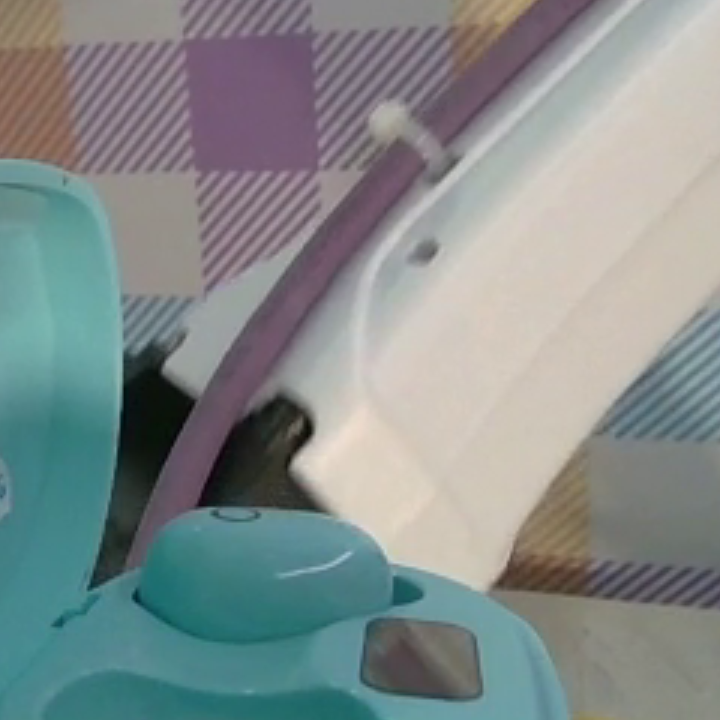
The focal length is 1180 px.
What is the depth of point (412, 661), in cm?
8.0
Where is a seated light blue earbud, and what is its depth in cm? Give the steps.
Location: (256, 571)
Edges: (139, 574), (391, 574)
Span in the image = 391 - 139 = 252 px
Real span ≈ 1.9 cm
Distance from the camera = focal length * real span / span in the image = 1180 * 1.9 / 252 = 8.9 cm
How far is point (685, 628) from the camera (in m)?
0.681
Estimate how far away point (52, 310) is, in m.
0.097
